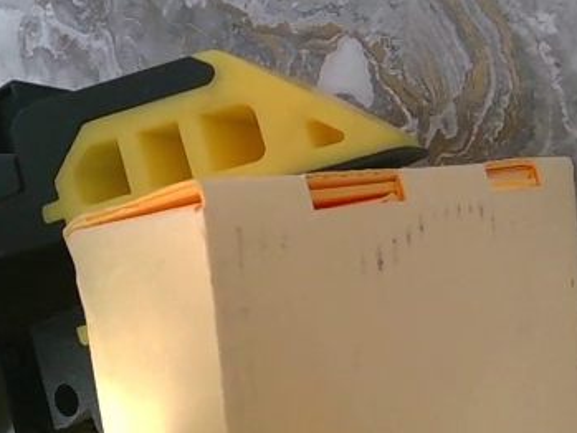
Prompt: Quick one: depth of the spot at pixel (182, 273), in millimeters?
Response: 78 mm

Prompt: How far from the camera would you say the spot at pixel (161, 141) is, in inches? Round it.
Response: 5 in

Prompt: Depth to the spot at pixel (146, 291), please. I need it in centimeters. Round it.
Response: 9 cm

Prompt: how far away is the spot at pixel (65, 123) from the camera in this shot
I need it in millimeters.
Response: 118 mm

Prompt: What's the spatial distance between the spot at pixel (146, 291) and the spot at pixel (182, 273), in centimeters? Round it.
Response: 1 cm

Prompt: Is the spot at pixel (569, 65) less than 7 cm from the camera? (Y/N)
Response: N

